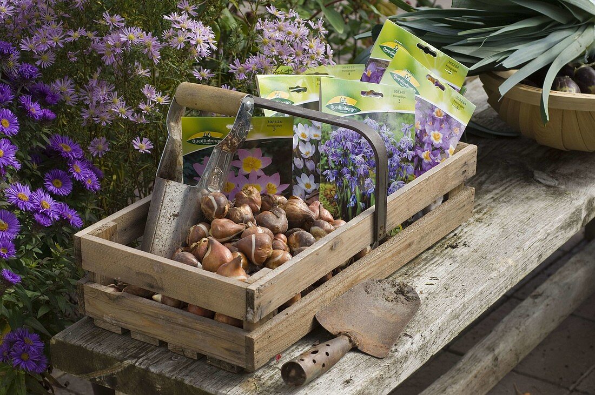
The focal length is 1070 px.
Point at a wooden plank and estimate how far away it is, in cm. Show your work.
Position in the image: (355, 236)
Endpoints: (245, 315), (476, 154)
Size in pixels = √((476 − 245)² + (315 − 154)²) = 282 px
Real size ≈ 31.4 cm
Distance = focal length × real size ÷ size in pixels = 1070 × 31.4 ÷ 282 = 119.1 cm
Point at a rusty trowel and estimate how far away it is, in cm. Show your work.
Position in the image: (357, 327)
Endpoints: (283, 380), (411, 287)
Size in pixels = √((411 − 283)² + (380 − 287)²) = 158 px
Real size ≈ 17.5 cm
Distance = focal length × real size ÷ size in pixels = 1070 × 17.5 ÷ 158 = 118.5 cm
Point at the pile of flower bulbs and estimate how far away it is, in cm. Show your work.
Position in the image: (250, 239)
Endpoints: (124, 289), (327, 211)
Size in pixels = √((327 − 124)² + (289 − 211)²) = 217 px
Real size ≈ 24.3 cm
Distance = focal length × real size ÷ size in pixels = 1070 × 24.3 ÷ 217 = 119.8 cm
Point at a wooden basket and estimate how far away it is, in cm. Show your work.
Position in the image: (265, 282)
Endpoints: (90, 315), (468, 217)
Size in pixels = √((468 − 90)² + (315 − 217)²) = 390 px
Real size ≈ 42.2 cm
Distance = focal length × real size ÷ size in pixels = 1070 × 42.2 ÷ 390 = 115.8 cm
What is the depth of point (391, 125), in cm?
133.4
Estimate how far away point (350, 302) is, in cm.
119.0
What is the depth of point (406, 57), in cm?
138.7
